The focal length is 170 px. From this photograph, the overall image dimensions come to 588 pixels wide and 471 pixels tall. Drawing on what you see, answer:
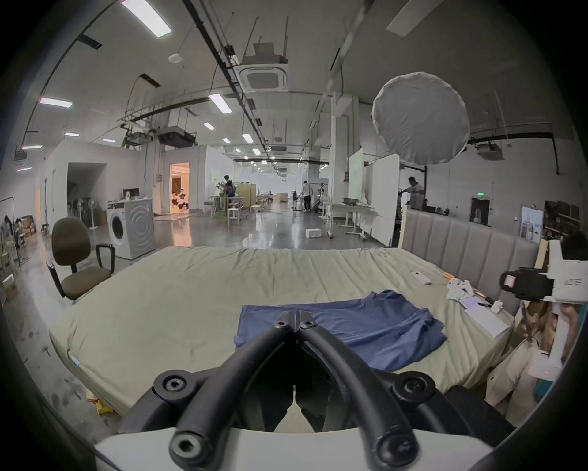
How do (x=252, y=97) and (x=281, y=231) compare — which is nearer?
(x=281, y=231)

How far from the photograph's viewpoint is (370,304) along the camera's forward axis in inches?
22.78

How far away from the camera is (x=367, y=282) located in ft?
2.564

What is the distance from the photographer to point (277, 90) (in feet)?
9.673

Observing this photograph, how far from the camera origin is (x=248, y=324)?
483 millimetres

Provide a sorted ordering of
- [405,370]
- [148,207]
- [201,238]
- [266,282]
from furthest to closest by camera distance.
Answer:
[201,238]
[148,207]
[266,282]
[405,370]

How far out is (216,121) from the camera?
20.673 feet

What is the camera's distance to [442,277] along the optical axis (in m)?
0.773

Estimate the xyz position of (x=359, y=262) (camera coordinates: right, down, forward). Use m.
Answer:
(0.406, 0.167, 1.032)

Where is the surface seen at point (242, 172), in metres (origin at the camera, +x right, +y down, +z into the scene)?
(-2.400, -2.975, 7.554)

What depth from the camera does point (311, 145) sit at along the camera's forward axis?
298.19 inches

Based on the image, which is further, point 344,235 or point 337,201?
point 337,201

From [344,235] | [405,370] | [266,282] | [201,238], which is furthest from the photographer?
[344,235]

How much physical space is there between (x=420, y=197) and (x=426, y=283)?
420.9cm

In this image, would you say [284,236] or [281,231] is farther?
[281,231]

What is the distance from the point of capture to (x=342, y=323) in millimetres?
507

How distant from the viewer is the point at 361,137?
6339 millimetres

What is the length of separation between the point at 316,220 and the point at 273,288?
18.032 feet

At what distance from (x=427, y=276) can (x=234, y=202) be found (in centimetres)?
636.3

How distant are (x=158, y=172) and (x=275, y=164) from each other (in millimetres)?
5436

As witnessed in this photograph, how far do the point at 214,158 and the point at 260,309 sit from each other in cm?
811.8

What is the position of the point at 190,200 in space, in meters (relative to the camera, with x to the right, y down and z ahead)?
(-4.425, -1.517, 6.544)

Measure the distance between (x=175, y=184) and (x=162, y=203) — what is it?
1.069 meters
